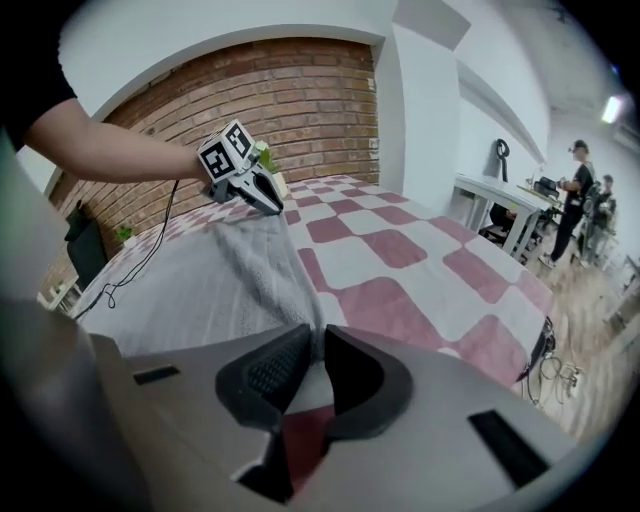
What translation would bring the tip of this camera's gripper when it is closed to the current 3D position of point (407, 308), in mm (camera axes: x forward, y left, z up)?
(12, -83, 3)

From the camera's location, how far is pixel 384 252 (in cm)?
18.4

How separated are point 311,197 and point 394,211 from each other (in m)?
0.233

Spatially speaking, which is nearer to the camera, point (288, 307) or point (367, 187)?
point (288, 307)

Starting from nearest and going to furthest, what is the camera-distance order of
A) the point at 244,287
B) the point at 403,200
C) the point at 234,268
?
the point at 244,287, the point at 234,268, the point at 403,200

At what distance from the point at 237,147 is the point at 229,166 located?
0.118 feet

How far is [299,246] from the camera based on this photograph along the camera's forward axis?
0.218 metres

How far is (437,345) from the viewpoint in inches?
3.42

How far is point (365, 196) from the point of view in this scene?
1.236 ft

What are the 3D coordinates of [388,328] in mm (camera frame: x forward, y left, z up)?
(107, -54, -62)

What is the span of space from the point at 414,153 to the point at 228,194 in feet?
2.425

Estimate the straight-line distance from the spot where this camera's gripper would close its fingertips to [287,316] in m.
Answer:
0.033

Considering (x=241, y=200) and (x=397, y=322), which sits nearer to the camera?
(x=397, y=322)

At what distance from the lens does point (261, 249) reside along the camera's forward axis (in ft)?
0.678

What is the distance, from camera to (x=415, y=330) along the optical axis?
0.101 metres

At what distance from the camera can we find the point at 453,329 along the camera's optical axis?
0.092 meters

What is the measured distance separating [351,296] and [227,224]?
1.070 feet

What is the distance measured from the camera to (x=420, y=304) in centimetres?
11.9

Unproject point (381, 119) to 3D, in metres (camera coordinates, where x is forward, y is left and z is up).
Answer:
(0.568, -0.296, 0.650)

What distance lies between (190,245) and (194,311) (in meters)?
0.194

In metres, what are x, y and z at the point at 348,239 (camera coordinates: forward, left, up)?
(0.218, -0.040, 0.018)

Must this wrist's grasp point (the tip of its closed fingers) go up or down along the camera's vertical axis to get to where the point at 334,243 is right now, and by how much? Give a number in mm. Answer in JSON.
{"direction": "up", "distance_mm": 65}

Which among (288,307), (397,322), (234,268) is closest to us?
(397,322)

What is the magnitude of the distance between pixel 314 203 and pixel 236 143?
21.8cm

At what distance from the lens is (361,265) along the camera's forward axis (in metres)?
0.171

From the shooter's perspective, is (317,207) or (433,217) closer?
(433,217)

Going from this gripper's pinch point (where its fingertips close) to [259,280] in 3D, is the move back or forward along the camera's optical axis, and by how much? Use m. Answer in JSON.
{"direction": "forward", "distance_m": 0.050}
